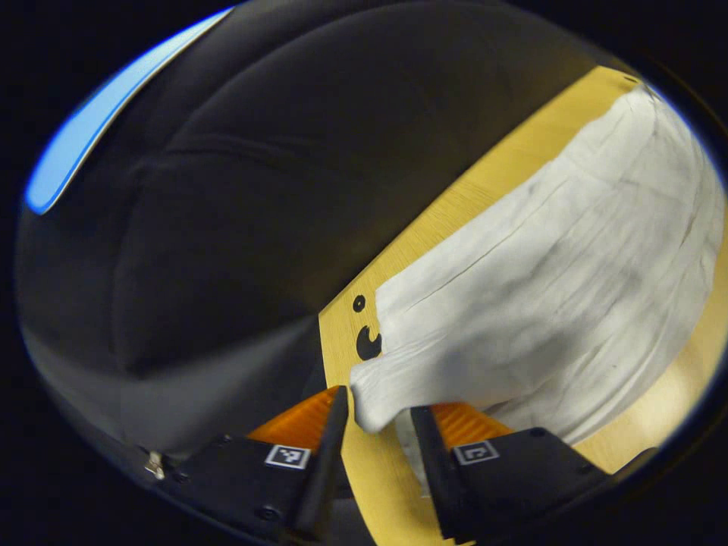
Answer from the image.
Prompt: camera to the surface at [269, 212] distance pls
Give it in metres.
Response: ~0.192 metres

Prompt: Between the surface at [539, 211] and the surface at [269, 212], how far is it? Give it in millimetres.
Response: ~233 millimetres

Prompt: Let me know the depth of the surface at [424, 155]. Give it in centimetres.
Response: ~20.7 centimetres

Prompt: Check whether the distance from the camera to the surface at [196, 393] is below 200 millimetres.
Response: no

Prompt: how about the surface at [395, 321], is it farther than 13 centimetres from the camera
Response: yes

